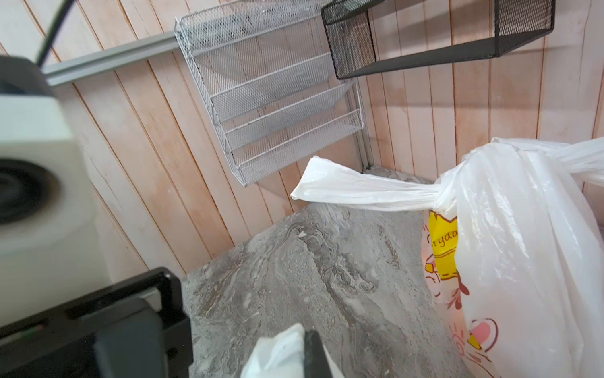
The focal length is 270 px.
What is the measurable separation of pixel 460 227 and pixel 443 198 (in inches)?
1.35

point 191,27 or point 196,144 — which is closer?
point 191,27

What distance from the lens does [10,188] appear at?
63 mm

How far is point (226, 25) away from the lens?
0.530m

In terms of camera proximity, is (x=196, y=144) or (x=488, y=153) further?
(x=196, y=144)

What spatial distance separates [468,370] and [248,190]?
562 mm

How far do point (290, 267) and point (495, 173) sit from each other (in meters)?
0.388

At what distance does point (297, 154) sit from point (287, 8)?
27.8 cm

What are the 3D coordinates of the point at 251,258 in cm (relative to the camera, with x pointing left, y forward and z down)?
(10.8, 58.2, 14.0)

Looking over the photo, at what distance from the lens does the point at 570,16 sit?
0.345 m

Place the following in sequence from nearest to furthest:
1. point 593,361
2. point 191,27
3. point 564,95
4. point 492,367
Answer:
point 593,361 → point 492,367 → point 564,95 → point 191,27

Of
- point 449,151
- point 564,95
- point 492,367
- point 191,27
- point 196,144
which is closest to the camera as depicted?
point 492,367

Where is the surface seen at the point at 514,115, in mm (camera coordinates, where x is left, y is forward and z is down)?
(-353, 445, -114)

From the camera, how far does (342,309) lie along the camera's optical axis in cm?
39.5

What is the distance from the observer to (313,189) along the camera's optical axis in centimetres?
27.5

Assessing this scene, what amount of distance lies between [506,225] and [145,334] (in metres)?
0.225

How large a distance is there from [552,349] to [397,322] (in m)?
0.194

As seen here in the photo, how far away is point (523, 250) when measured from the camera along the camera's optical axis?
18.4 cm

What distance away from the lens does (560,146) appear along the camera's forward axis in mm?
234

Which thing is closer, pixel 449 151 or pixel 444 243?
pixel 444 243

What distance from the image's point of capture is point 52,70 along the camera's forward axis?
1.603 ft

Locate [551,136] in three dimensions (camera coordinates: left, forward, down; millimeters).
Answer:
(-386, 411, -75)

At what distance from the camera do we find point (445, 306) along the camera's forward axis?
25.9 cm
